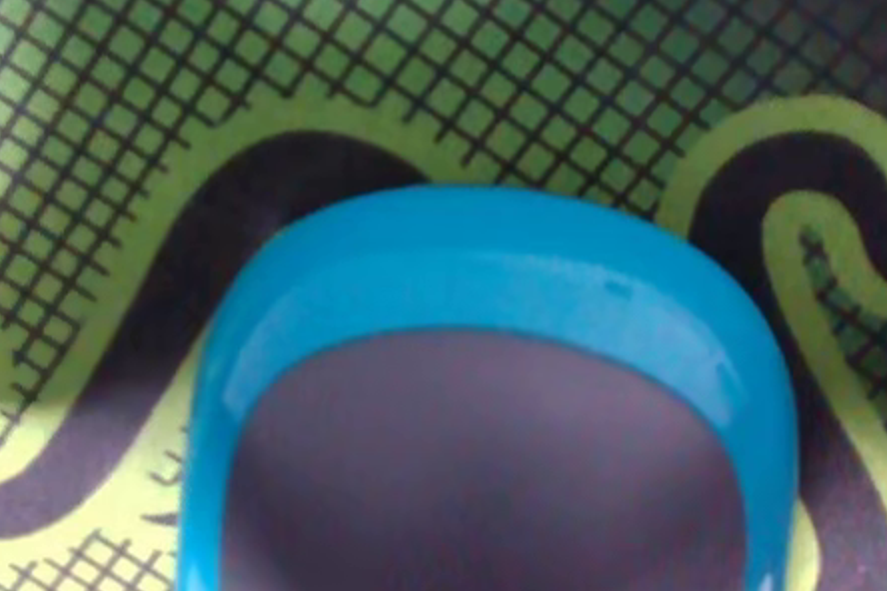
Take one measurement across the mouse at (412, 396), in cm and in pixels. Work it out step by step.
Real size ≈ 5.3 cm
Opposite edges: (194, 396), (792, 396)
Apparent size = 792 - 194 = 598 px
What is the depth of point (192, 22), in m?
0.120
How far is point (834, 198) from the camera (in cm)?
11.8
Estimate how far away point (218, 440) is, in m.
0.106
